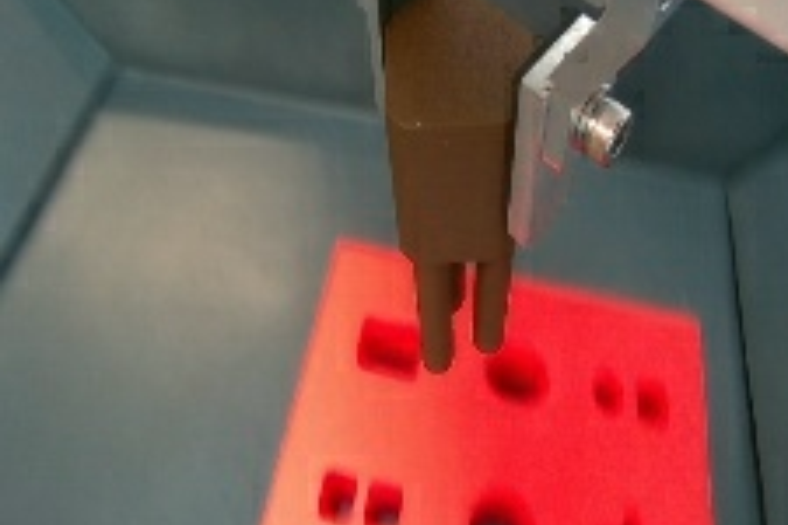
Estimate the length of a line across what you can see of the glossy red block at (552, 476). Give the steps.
True size ≈ 23.2 cm
Edge pixels: (274, 476), (709, 476)
Size in the image = 709 − 274 = 435 px
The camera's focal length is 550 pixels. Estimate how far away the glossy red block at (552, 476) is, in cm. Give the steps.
Depth = focal length × true size / size in the image = 550 × 23.2 / 435 = 29.3 cm
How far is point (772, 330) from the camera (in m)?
0.360
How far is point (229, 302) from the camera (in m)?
0.386
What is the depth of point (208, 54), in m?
0.461
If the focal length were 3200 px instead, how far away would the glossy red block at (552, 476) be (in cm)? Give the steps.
Depth = focal length × true size / size in the image = 3200 × 23.2 / 435 = 170.7 cm
